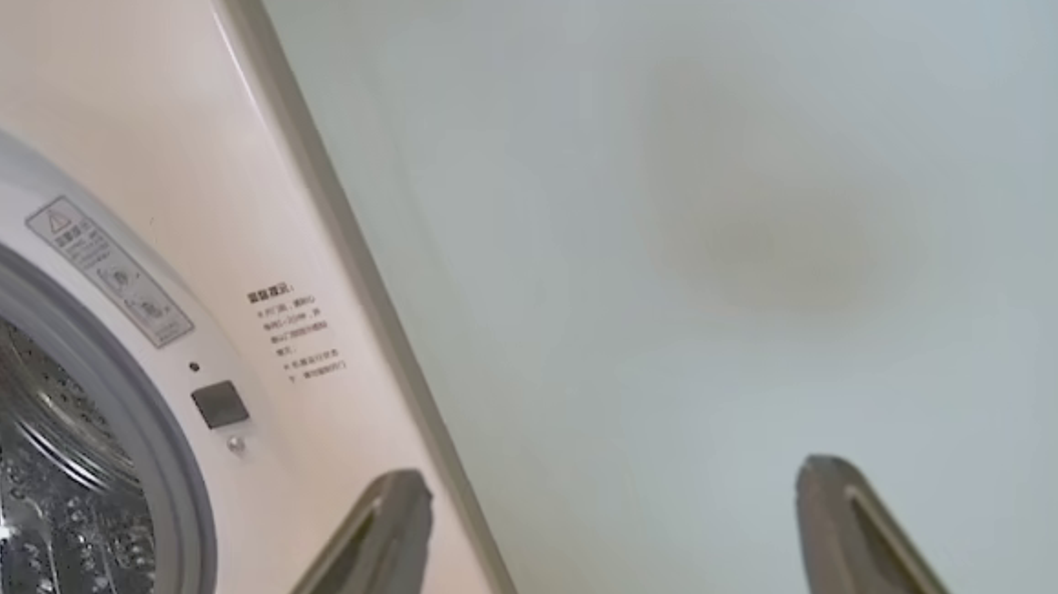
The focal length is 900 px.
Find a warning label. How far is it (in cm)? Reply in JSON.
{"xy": [88, 247], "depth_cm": 41.7}
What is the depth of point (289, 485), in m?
0.470
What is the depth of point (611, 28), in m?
0.358
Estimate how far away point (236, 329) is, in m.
0.414
